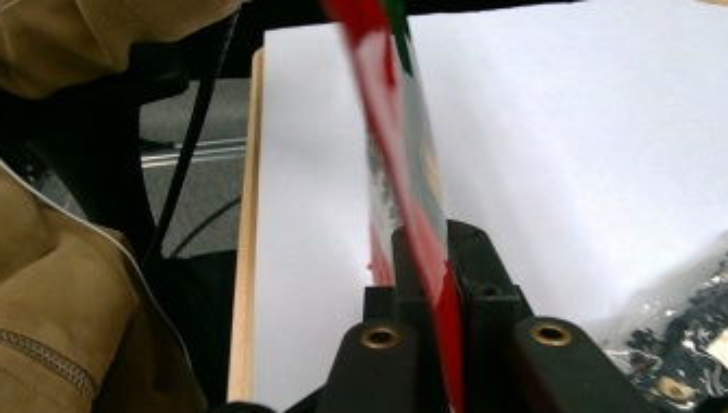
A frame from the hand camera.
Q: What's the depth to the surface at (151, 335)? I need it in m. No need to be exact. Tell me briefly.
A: The z-distance from the camera to the surface at (151, 335) is 0.30 m.
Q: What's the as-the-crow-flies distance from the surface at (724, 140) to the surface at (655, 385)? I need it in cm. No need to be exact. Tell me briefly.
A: Between the surface at (724, 140) and the surface at (655, 385), the distance is 23 cm.
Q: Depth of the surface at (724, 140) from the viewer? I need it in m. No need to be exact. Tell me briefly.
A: The surface at (724, 140) sits 0.33 m from the camera.
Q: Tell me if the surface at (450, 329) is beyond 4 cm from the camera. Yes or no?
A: Yes.
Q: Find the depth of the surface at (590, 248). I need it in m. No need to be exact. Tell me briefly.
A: Along the camera's viewing axis, the surface at (590, 248) is 0.28 m out.
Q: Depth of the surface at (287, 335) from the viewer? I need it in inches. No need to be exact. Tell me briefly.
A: Looking through the camera, the surface at (287, 335) is about 10 in away.
